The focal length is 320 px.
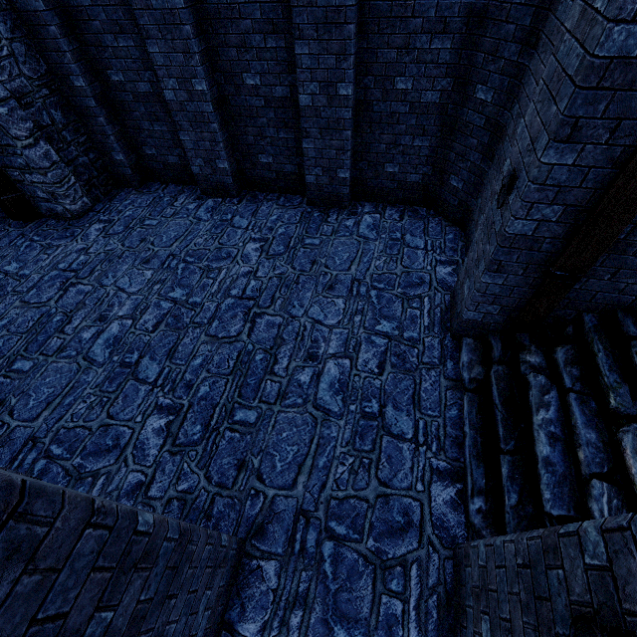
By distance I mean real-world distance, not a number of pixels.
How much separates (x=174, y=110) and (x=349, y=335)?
581 centimetres

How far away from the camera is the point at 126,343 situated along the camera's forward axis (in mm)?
5293

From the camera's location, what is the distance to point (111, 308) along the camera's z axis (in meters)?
5.80

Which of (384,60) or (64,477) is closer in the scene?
(64,477)

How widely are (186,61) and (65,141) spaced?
11.4 ft

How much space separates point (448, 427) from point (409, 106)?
18.2 feet

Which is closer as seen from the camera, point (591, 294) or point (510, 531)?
point (510, 531)

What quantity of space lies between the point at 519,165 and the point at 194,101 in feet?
19.7

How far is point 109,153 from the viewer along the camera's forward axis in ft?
25.1

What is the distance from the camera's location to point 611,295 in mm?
3834

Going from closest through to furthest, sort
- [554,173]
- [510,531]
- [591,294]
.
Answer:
[554,173], [510,531], [591,294]

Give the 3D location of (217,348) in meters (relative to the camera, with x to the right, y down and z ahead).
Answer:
(-1.63, 0.49, 5.15)

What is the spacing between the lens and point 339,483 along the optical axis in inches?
153

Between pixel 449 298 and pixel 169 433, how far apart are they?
4.89 m

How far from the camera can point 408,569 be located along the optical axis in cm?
335

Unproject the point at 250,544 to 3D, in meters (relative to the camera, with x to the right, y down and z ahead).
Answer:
(-0.76, 2.52, 3.54)

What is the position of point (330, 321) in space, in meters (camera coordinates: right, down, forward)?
(0.21, 0.06, 5.38)

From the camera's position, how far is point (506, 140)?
4840 millimetres

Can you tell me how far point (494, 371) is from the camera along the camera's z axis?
430cm

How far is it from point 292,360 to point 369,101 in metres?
4.95

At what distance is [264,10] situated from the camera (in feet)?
17.1

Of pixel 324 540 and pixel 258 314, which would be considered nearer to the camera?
pixel 324 540

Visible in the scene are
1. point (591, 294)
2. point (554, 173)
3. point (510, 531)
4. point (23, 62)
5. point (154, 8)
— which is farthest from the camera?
point (23, 62)
